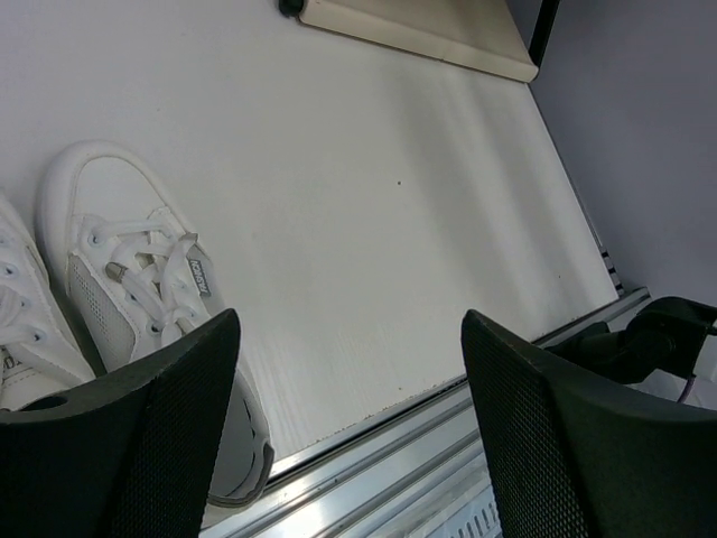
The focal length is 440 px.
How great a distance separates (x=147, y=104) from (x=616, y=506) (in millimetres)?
372

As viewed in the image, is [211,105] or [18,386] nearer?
[18,386]

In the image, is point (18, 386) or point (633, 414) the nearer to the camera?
point (633, 414)

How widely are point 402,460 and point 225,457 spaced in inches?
6.86

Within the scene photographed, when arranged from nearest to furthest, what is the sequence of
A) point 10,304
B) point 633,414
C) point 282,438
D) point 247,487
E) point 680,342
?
point 633,414 → point 10,304 → point 247,487 → point 282,438 → point 680,342

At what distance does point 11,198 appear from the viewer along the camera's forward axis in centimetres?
26.2

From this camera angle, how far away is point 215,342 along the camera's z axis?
0.404 ft

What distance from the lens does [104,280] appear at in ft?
0.73

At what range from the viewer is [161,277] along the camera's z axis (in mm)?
231

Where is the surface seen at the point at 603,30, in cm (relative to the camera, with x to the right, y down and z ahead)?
(40.7, -40.2, 72.6)

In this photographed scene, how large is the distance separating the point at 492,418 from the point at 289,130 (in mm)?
349

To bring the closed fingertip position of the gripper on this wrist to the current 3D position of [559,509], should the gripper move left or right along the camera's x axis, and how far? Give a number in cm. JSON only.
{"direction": "right", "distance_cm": 4.0}

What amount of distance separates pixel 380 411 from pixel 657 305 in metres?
0.33

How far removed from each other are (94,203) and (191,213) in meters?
0.08

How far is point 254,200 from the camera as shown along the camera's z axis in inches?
14.16

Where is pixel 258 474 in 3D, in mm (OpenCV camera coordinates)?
(-50, 101, 218)

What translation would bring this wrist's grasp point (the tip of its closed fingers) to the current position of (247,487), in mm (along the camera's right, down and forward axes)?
(-52, 88, 65)

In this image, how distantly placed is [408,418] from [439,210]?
232mm

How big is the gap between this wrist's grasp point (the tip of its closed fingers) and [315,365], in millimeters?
203

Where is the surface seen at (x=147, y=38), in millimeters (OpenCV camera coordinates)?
(-172, -188, 352)

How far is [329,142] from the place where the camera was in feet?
1.41

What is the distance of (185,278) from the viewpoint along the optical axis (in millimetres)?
246

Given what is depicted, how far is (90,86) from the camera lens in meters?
0.31

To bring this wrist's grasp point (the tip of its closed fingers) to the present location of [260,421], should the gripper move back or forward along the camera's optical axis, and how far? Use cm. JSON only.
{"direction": "forward", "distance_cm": 8.5}

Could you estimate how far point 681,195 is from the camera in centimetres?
69.3

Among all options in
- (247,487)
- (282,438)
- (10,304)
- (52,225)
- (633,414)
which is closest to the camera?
(633,414)
